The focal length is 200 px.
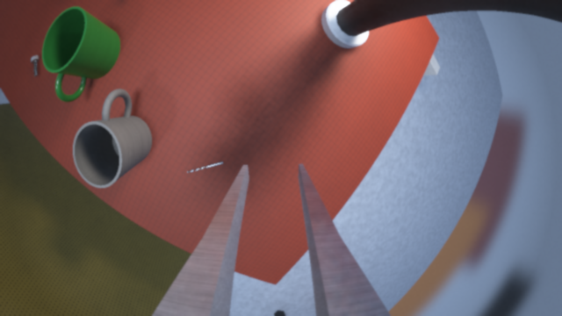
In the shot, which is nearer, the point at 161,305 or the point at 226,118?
the point at 161,305

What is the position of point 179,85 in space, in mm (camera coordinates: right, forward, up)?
(-145, 251, 104)

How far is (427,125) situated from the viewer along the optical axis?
1725mm

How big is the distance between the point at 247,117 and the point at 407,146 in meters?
1.89

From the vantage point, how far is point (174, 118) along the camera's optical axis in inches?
10.26

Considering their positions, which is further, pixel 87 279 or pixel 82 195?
pixel 82 195

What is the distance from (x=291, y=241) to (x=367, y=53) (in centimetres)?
39.2

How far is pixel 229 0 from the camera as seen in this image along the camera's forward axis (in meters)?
0.24

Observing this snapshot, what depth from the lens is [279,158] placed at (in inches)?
12.67

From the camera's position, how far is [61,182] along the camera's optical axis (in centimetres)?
42.3

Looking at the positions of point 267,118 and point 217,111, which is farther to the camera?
point 267,118

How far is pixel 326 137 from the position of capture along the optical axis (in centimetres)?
33.7

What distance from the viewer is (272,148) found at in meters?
0.32

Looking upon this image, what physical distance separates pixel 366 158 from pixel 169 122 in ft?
1.16

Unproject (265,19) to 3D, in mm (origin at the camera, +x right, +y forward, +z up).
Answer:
(-24, 260, 213)

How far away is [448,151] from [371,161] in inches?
100.10

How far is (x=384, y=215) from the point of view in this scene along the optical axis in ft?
5.95

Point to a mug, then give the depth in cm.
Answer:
[103,147], 20.5 cm
